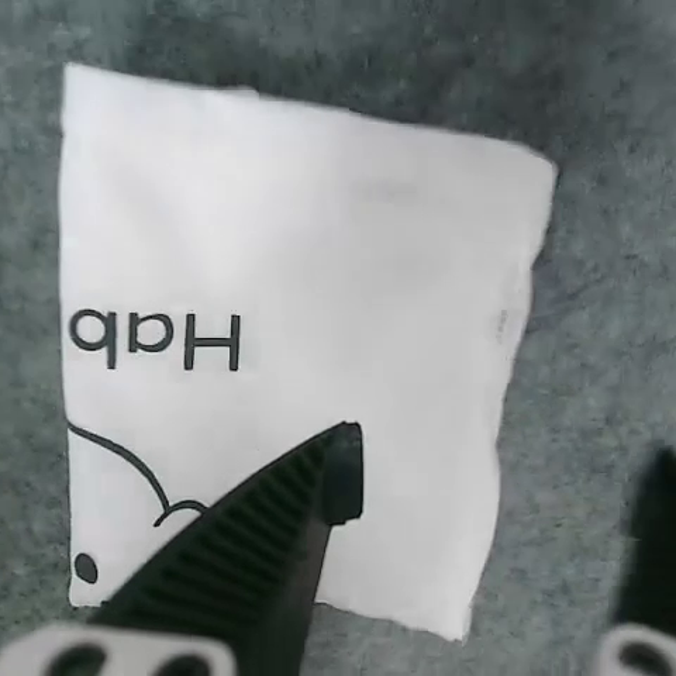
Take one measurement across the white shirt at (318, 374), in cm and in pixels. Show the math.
Actual span ≈ 15.0 cm
Edge pixels: (61, 332), (501, 405)
Span in the image = √((501 - 61)² + (405 - 332)²) = 446 px
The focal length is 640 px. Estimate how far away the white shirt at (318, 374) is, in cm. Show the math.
Distance from the camera = focal length × actual span / span in the image = 640 × 15.0 / 446 = 21.5 cm
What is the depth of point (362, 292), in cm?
21.3
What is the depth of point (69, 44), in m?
0.196
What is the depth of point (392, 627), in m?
0.238
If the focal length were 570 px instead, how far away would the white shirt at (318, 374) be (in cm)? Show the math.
Distance from the camera = focal length × actual span / span in the image = 570 × 15.0 / 446 = 19.2 cm
